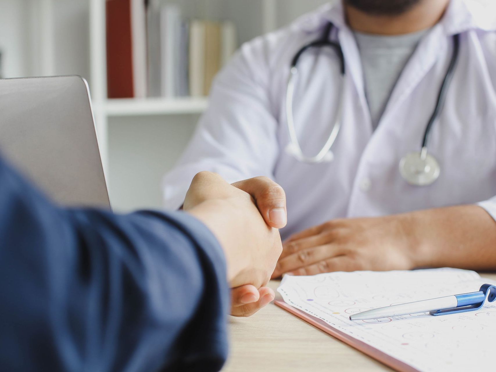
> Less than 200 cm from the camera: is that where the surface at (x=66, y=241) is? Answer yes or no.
Yes.
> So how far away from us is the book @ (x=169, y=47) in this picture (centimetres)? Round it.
187 cm.
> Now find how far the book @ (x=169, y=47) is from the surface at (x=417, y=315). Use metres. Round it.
1.18 m.
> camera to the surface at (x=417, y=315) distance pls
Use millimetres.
852 mm.
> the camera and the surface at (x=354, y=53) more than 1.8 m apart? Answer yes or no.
No.
